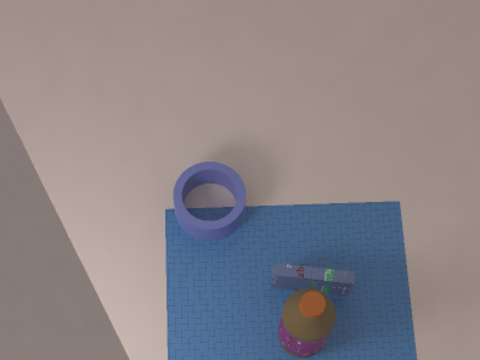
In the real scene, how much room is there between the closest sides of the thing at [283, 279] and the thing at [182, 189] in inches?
3.2 inches.

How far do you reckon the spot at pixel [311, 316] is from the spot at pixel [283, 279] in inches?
5.1 inches.

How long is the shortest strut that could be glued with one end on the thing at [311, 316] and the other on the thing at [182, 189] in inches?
5.4 inches.

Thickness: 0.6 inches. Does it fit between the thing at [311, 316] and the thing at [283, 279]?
Yes.

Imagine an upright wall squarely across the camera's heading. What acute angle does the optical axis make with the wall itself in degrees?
24°.

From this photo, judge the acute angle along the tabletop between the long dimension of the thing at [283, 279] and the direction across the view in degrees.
6°.

